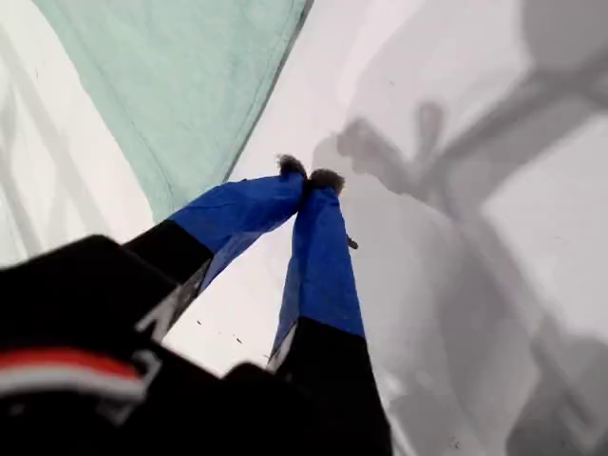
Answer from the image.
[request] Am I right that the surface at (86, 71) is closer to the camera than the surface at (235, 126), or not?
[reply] nope
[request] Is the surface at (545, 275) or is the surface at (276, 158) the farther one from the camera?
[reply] surface at (276, 158)
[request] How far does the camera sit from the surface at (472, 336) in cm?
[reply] 18.3
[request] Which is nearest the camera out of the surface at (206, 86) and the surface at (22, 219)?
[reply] surface at (206, 86)
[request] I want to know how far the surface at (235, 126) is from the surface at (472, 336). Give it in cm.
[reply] 15.0
